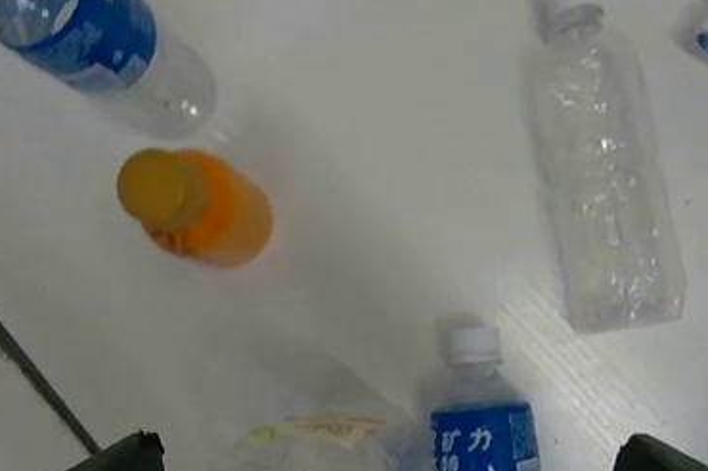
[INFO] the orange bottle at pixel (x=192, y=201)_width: 5.9 cm
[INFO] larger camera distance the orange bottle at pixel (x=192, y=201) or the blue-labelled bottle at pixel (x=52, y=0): The orange bottle
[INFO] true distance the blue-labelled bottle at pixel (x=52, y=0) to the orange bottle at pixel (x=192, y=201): 11.0 cm
